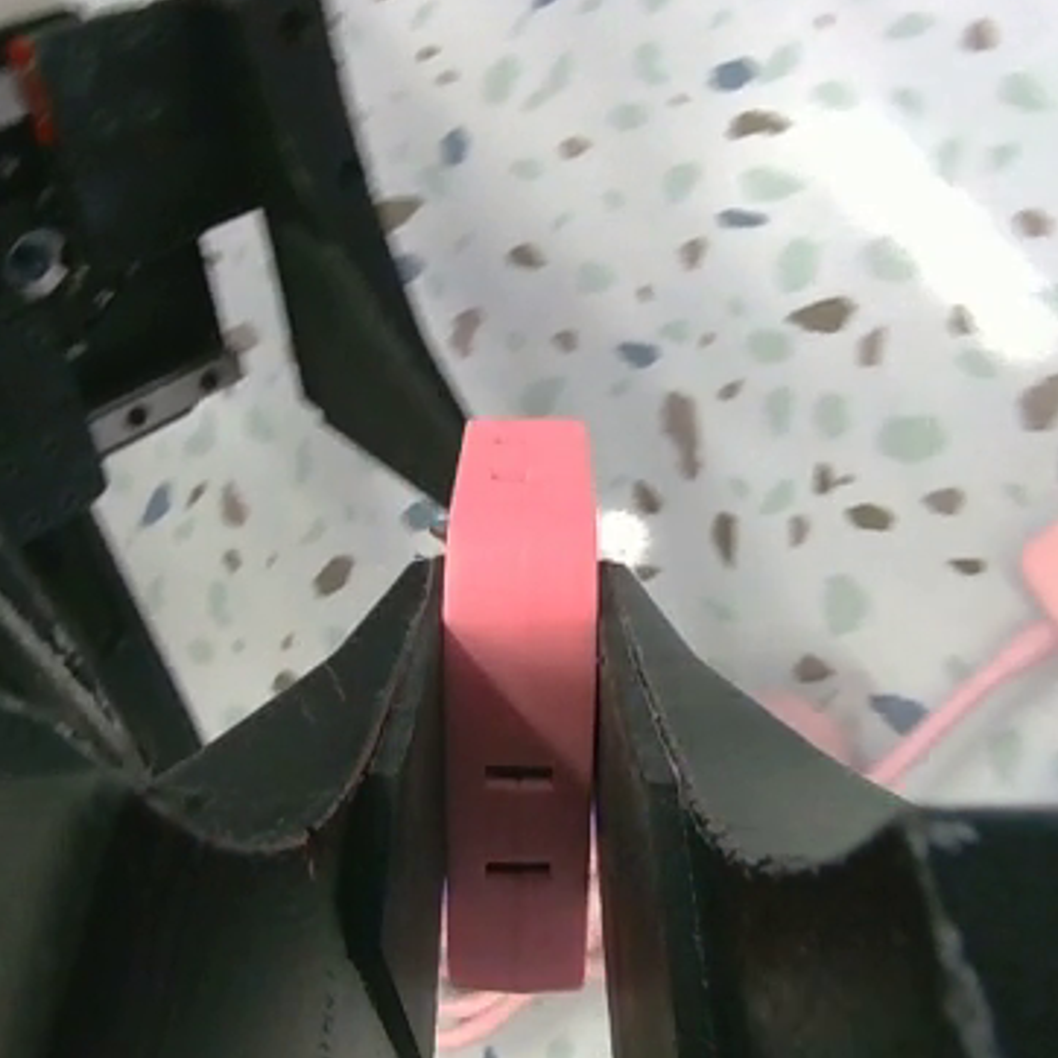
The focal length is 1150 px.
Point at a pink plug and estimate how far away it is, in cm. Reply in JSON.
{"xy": [518, 521], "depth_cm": 12.7}
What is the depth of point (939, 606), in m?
0.346
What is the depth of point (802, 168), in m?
0.388
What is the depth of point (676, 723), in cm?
9.1
